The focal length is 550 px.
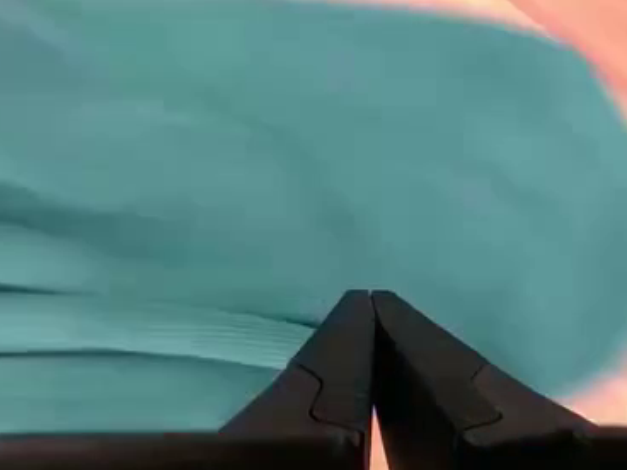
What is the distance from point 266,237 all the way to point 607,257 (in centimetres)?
10.3

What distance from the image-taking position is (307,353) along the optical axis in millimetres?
77

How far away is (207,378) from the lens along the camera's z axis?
0.174 meters

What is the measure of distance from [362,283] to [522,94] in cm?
7.7

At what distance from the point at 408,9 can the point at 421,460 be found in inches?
5.85

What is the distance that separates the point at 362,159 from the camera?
17.6cm

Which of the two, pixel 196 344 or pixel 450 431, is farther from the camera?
pixel 196 344

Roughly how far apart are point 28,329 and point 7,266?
0.022m

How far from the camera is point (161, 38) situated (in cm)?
19.1

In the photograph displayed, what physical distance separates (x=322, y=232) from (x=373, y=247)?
0.056 ft

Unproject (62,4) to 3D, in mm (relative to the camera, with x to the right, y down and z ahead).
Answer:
(-89, -82, 195)

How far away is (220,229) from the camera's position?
17.9cm

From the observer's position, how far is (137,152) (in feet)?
0.608

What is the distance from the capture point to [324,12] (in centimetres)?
18.3

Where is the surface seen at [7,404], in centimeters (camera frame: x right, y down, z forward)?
(-9.7, 5.4, 17.7)

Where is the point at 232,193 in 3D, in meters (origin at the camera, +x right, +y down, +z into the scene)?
(-0.026, -0.014, 0.181)

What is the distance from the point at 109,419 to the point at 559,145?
162mm

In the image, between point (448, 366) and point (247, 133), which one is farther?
point (247, 133)

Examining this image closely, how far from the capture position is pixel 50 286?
0.181m

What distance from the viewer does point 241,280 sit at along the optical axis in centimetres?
17.7

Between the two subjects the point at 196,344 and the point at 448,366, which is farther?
the point at 196,344
